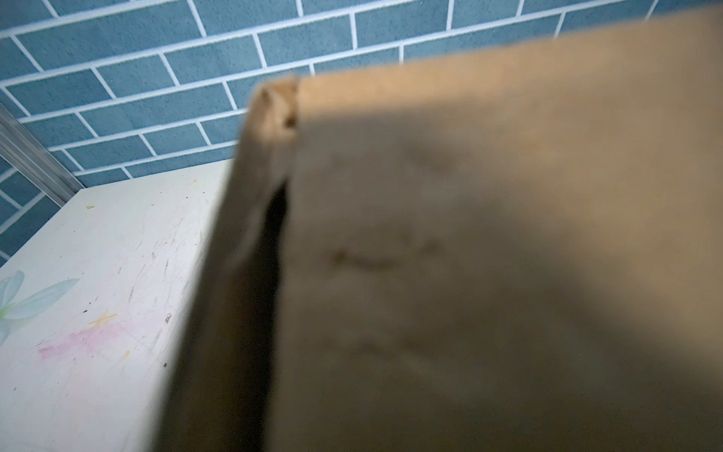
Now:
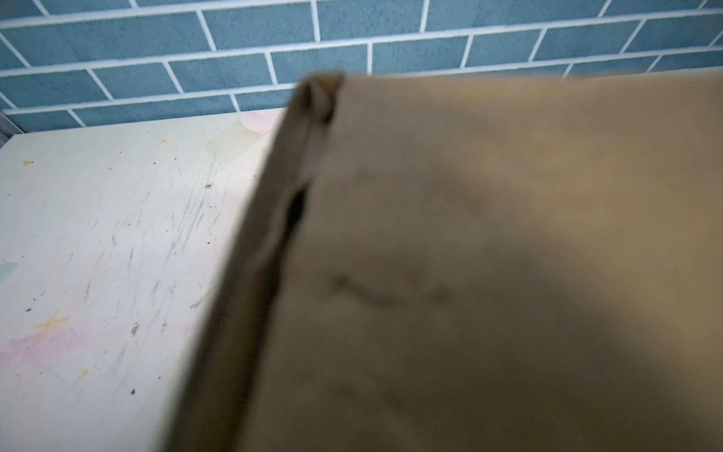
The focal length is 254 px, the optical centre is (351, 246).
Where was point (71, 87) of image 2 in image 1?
[126, 149]
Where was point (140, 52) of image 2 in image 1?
[179, 117]
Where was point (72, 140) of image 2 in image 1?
[123, 188]
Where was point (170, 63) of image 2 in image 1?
[201, 123]
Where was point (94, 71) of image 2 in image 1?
[144, 135]
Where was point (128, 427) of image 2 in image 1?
[160, 392]
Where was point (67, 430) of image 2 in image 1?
[111, 397]
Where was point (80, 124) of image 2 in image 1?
[129, 177]
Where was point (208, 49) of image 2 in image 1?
[231, 109]
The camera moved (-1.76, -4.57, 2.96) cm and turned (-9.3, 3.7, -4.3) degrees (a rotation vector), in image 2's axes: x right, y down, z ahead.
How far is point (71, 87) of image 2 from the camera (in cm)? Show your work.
Match in image 1: (126, 149)
Lens distortion: small, but non-square pixels can throw off triangulation
Depth ≈ 32.2 cm
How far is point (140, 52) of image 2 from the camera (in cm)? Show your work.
Match in image 1: (179, 117)
Lens distortion: small, but non-square pixels can throw off triangulation
Depth ≈ 30.0 cm
